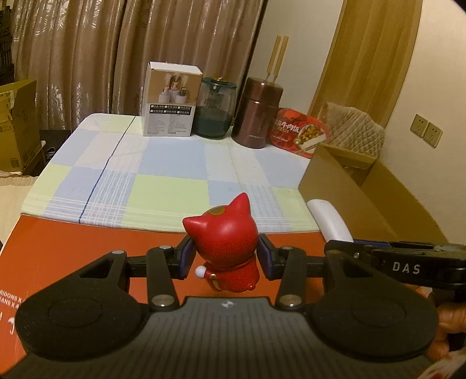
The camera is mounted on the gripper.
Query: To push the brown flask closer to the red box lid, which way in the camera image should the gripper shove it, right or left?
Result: left
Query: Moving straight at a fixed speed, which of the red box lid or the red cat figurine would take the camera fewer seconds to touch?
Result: the red cat figurine
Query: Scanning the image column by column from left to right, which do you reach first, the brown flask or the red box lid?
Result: the red box lid
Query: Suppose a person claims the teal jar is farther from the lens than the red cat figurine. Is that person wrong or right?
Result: right
